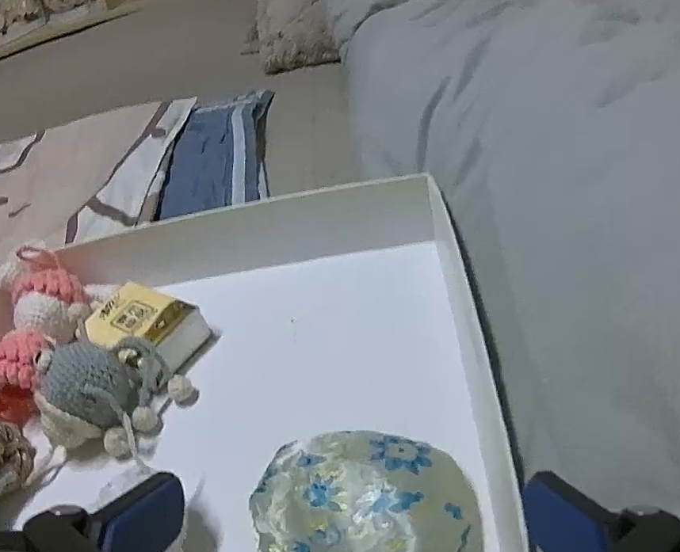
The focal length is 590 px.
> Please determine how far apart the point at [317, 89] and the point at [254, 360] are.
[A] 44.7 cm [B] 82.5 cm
A
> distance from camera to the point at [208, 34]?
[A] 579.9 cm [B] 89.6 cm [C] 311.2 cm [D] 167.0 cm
B
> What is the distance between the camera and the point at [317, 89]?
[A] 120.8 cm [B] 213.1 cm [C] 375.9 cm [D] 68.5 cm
D
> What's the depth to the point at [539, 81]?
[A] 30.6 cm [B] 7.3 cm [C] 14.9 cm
A
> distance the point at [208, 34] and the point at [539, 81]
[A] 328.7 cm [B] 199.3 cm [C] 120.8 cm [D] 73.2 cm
D
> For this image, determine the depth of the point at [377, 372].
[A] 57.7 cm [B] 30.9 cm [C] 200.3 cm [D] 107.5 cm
B
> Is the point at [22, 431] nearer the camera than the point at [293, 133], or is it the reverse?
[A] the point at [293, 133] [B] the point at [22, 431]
B
